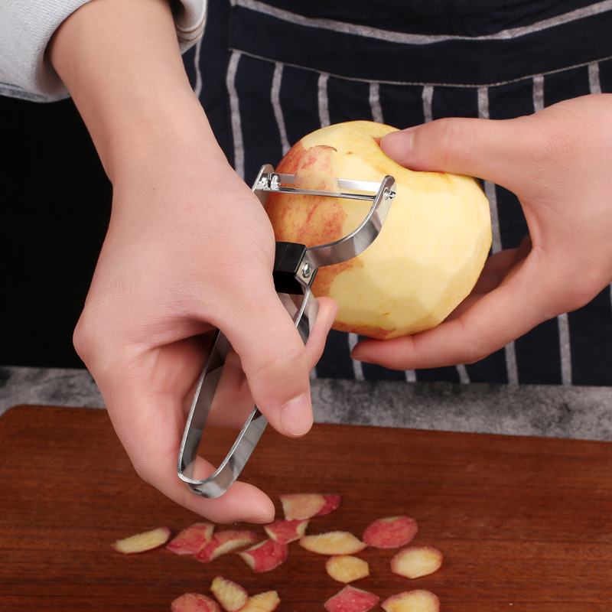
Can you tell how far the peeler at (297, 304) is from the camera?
Depth: 379 millimetres.

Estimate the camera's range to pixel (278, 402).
Close to 342 millimetres.

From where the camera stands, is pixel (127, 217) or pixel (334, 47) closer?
Pixel (127, 217) is closer.

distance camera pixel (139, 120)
374 millimetres or so.

